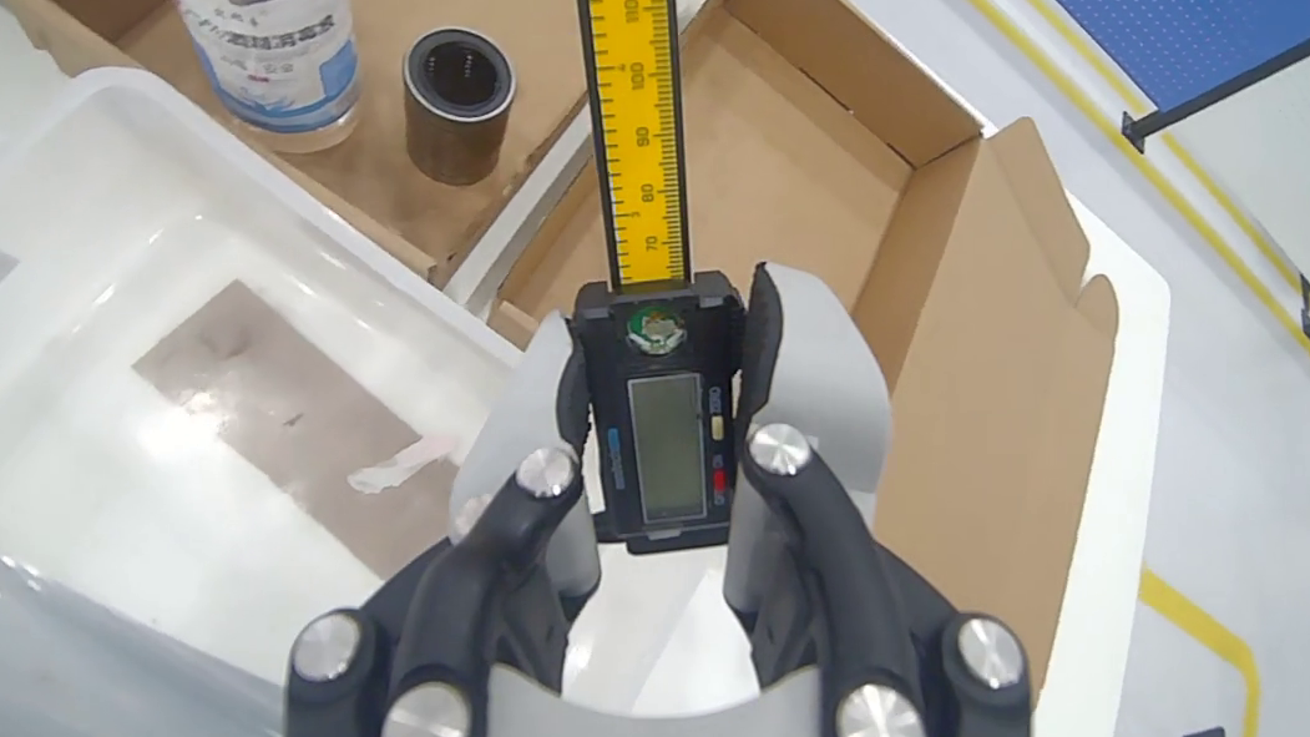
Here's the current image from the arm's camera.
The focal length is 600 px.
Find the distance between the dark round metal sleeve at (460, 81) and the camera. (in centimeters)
~29.7 centimeters

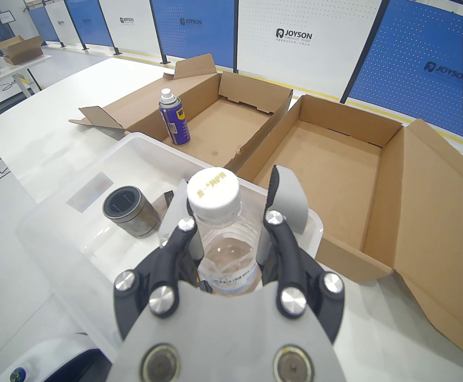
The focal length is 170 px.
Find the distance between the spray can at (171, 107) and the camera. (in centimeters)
~31.7 centimeters

